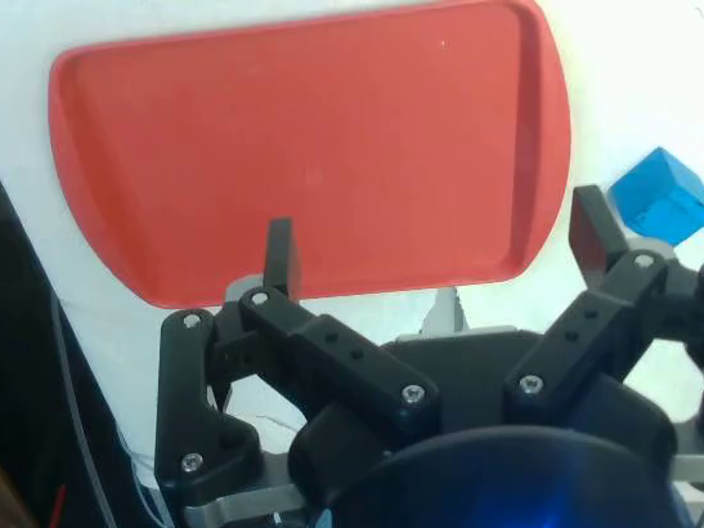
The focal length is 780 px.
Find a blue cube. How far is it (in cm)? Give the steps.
Location: (667, 196)
Edge pixels: (633, 167), (689, 236)
Size in pixels = sqrt((689 - 633)^2 + (236 - 167)^2) = 89 px
True size: about 6.9 cm
Distance = focal length * true size / size in pixels = 780 * 6.9 / 89 = 60.5 cm
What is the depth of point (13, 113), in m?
0.613
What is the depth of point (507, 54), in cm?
55.9
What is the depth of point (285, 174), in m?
0.639
